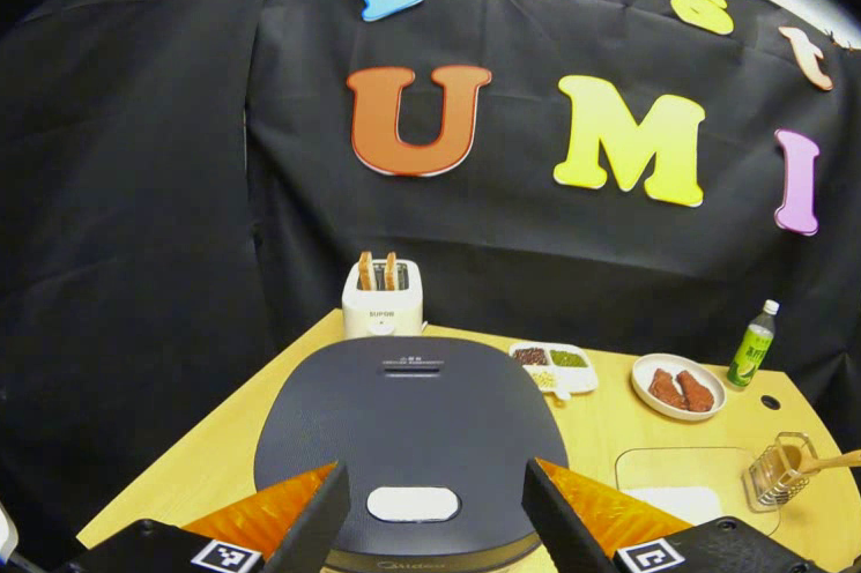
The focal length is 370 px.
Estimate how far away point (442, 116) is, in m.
0.68
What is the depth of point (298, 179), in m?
0.76
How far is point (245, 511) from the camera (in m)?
0.09
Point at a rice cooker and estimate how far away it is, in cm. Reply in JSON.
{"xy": [412, 448], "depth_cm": 20.1}
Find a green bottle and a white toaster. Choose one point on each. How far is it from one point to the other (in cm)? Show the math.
Green bottle: pixel (752, 329), depth ≈ 52.3 cm
White toaster: pixel (381, 300), depth ≈ 52.2 cm
Offset across the image ≈ 68.1 cm
Depth offset = 52.3 - 52.2 = 0.1 cm
Straight-line distance = √(offset across the image² + depth offset²) = √(68.1² + 0.1²) = 68.1 cm
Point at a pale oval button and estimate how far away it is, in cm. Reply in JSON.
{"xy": [413, 504], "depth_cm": 16.0}
